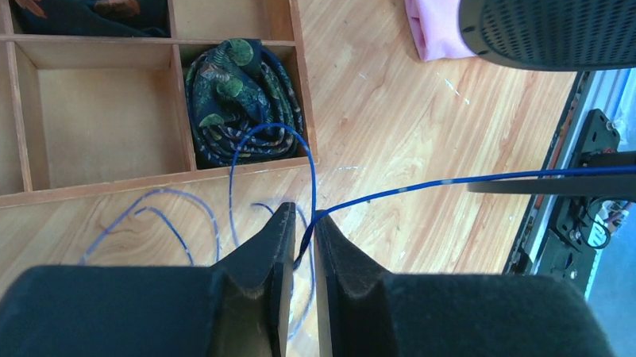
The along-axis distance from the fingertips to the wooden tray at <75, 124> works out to 0.09 m.
